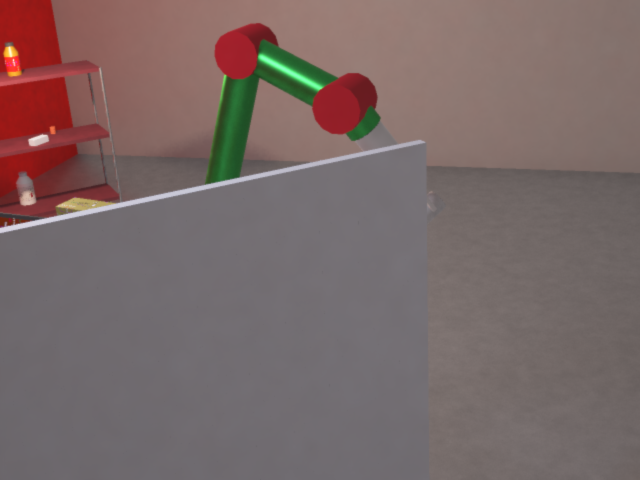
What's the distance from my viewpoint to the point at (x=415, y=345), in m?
About 1.58 meters
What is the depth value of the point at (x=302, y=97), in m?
About 1.79 meters
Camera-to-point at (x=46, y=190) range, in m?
About 5.16 meters
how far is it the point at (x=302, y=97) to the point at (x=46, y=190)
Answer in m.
About 3.74 meters
